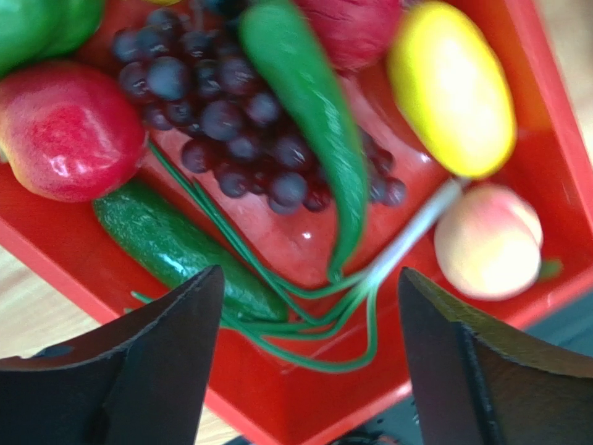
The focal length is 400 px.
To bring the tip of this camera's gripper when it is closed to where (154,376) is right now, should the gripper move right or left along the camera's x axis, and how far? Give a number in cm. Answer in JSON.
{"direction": "left", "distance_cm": 3.5}

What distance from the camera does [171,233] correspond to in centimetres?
26.6

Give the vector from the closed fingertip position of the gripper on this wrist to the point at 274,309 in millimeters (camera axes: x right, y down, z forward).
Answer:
(-22, 47, 159)

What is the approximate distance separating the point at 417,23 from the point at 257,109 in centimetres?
9.6

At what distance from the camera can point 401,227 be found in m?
0.32

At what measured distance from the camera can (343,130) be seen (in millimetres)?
196

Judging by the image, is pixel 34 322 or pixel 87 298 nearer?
pixel 87 298

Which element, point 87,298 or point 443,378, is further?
point 87,298

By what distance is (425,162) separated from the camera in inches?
11.52

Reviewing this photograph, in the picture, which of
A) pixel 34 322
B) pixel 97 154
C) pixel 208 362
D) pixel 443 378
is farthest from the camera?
pixel 34 322

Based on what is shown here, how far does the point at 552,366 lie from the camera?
0.06 m

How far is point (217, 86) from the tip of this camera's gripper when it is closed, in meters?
0.11

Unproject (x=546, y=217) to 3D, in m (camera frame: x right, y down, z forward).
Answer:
(0.179, -0.003, 0.277)

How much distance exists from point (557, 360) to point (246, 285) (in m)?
0.24

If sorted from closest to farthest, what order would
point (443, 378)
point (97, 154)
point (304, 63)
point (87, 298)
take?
point (443, 378), point (304, 63), point (97, 154), point (87, 298)

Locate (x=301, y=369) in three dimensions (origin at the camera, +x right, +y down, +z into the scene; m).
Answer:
(0.004, 0.130, 0.352)

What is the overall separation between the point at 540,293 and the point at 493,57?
0.17 meters

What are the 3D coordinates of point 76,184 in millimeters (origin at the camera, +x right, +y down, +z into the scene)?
(-113, -20, 210)

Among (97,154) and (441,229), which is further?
(441,229)

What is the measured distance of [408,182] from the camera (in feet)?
0.98

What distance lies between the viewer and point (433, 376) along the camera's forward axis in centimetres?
10.1

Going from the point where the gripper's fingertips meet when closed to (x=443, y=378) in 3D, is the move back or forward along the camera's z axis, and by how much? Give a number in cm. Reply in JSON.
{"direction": "back", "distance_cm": 5.4}

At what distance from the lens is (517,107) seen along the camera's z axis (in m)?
0.23

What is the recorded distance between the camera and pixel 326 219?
1.005 ft

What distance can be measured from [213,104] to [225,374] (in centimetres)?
19.0

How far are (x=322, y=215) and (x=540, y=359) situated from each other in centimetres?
24.1

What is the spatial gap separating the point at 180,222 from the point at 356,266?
0.14 metres
